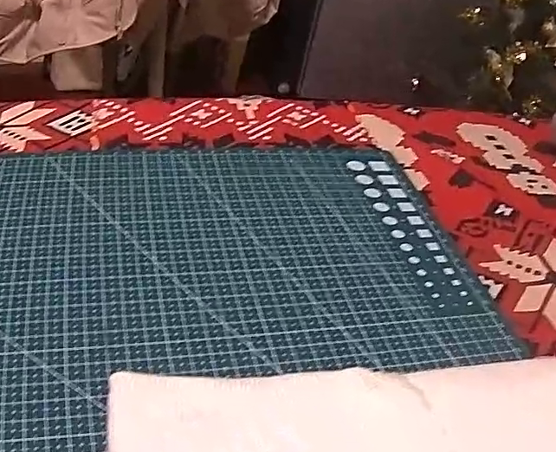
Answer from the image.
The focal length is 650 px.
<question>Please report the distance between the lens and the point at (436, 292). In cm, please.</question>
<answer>Its depth is about 36.5 cm.</answer>
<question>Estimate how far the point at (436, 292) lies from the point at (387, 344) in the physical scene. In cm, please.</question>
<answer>5.9 cm or so.</answer>
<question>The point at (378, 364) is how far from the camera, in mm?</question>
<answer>About 310 mm from the camera.</answer>
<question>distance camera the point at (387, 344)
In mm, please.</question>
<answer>324 mm, roughly.</answer>
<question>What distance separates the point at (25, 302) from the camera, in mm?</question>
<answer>That's 314 mm.</answer>
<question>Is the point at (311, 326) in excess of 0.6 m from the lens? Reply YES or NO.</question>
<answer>NO</answer>
